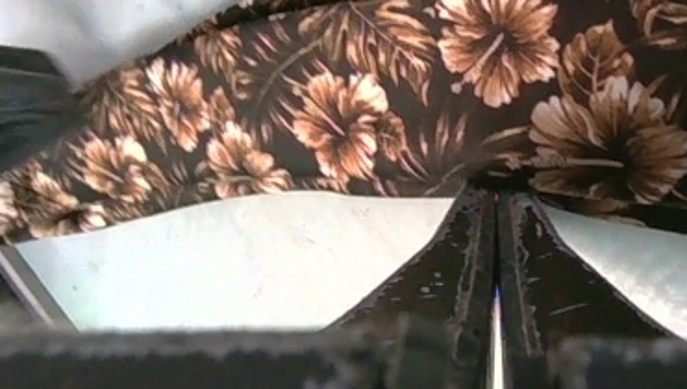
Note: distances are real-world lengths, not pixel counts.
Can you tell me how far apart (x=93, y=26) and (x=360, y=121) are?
0.120 metres

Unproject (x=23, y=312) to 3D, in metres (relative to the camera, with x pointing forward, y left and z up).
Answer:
(0.369, 0.129, -0.047)

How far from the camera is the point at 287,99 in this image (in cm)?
16.7

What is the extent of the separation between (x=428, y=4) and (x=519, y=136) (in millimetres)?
28

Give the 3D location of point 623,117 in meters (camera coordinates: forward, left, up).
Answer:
(0.109, -0.040, 0.011)

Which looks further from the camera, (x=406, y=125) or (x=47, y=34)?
(x=47, y=34)

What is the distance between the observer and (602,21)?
107 millimetres

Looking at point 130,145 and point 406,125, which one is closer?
point 406,125

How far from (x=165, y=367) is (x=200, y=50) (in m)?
0.157

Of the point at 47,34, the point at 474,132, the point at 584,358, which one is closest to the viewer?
the point at 584,358

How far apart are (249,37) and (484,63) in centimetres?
6.1

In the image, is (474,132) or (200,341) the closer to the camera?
(200,341)

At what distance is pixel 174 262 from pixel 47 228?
4.6cm

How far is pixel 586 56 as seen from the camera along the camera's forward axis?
0.110 meters

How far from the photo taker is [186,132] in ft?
0.664

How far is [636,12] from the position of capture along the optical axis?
102mm

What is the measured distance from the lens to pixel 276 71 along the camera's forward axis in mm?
166

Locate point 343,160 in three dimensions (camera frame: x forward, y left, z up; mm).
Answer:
(163, -1, 7)

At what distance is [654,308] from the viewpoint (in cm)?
13.7

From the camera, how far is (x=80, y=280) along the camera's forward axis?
1.054ft

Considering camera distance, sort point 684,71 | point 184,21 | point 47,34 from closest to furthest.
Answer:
point 684,71, point 184,21, point 47,34

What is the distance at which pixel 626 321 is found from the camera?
0.079 meters

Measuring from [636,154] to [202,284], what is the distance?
0.554ft
